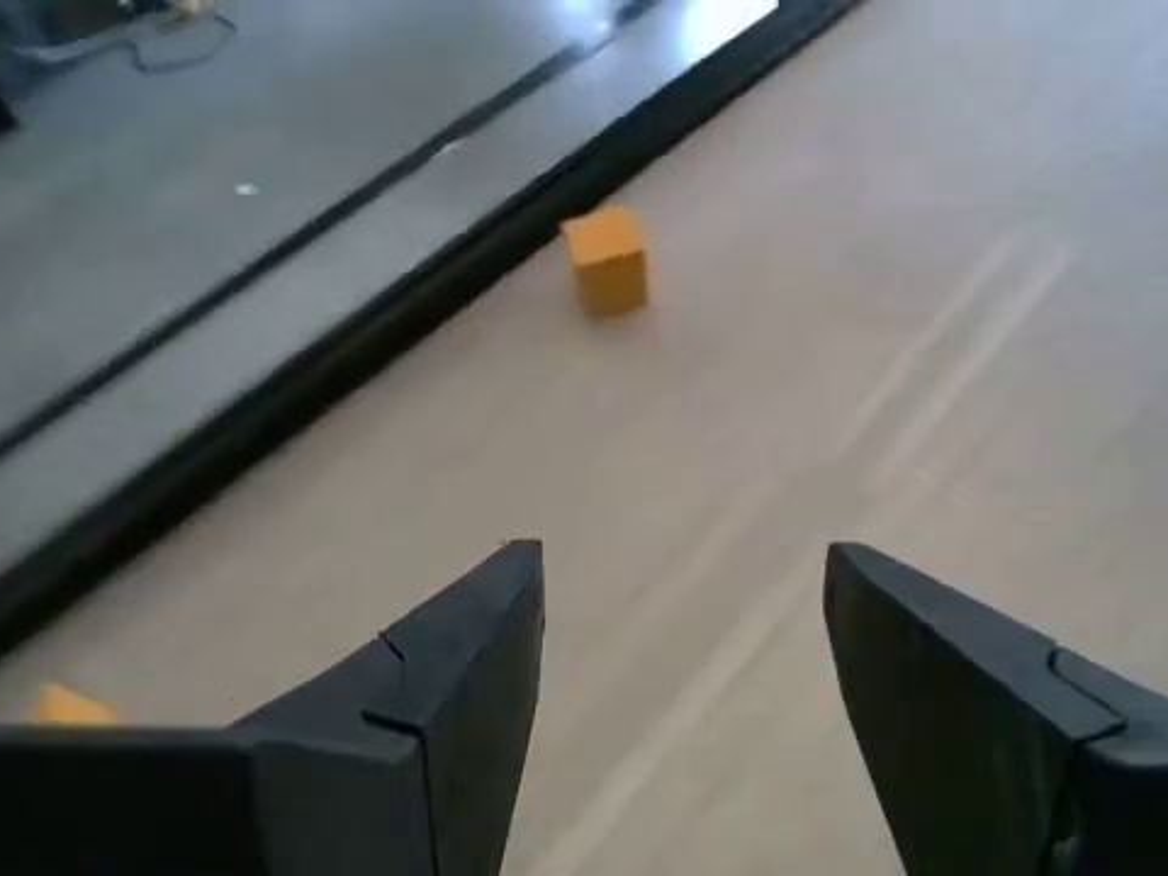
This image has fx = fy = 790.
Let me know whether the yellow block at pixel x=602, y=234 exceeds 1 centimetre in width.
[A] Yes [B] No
[A] Yes

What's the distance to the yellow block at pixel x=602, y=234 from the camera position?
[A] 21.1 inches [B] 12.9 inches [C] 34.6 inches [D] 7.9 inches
[B] 12.9 inches

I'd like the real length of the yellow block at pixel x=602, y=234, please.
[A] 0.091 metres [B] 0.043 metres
[B] 0.043 metres

